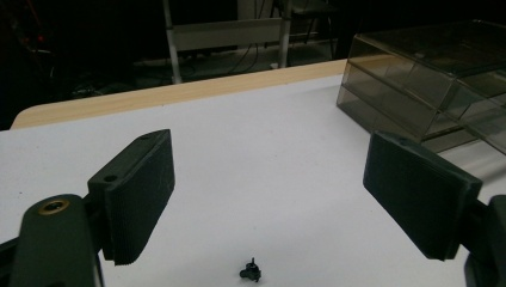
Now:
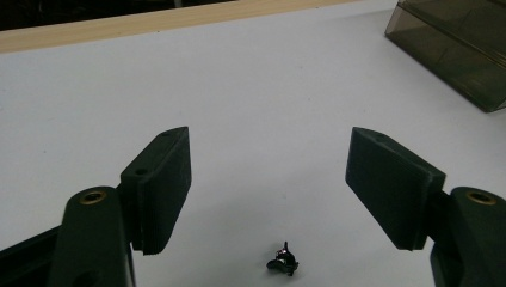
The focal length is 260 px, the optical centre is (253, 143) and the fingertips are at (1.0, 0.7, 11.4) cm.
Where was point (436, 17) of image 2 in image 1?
[366, 94]
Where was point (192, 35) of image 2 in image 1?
[188, 107]
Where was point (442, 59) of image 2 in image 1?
[375, 123]
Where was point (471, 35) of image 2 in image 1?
[388, 108]
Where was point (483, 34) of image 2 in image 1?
[395, 108]
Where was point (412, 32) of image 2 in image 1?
[354, 104]
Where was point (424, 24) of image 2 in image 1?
[359, 99]
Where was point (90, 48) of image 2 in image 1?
[109, 119]
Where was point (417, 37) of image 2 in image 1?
[358, 107]
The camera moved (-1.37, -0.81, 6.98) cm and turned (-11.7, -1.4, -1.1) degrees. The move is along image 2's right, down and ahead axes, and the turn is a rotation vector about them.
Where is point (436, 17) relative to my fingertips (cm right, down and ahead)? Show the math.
Same point in image 1: (366, 94)
Lens distortion: small
With the camera's turn undone = (366, 94) rotated by (11.7, 1.4, 1.1) degrees = (383, 38)
Disparity in x = 383 - 436 = -53 px
Pixels from centre = 383 - 253 = 130 px
Depth = (focal length * move right - pixels from centre * move ahead) / disparity = (260 * (-1.37) - 130 * 6.98) / (-53) = (-356.2 - 907.4) / (-53) = -1263.6 / (-53) = 23.8 cm
Right of the camera: about 17.0 cm
Down from the camera: about -11.7 cm
From the fingertips = (right, down, depth) - fingertips = (17.0, -11.7, 23.8) - (1.0, 0.7, 11.4) = (16.0, -12.4, 12.4) cm
Would closing now pinch that exact spot? no
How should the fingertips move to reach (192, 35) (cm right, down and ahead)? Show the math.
Same point in image 1: (188, 107)
Lens distortion: small
With the camera's turn undone = (188, 107) rotated by (11.7, 1.4, 1.1) degrees = (193, 50)
Disparity in y = 50 - 35 = 15 px
Pixels from centre = 50 - 143 = -93 px
Depth = (focal length * move down - pixels from centre * move ahead) / disparity = (260 * (-0.81) - (-93) * 6.98) / 15 = (-210.6 - (-649.14)) / 15 = 438.54 / 15 = 29.2 cm
Right of the camera = (x - centre x) * depth / focal length = (192 - 253) * 29.2 / 260 = -6.9 cm
Down from the camera = (y - centre y) * depth / focal length = (35 - 143) * 29.2 / 260 = -12.1 cm
From the fingertips = (right, down, depth) - fingertips = (-6.9, -12.1, 29.2) - (1.0, 0.7, 11.4) = (-7.9, -12.8, 17.8) cm
Would closing now pinch that exact spot? no
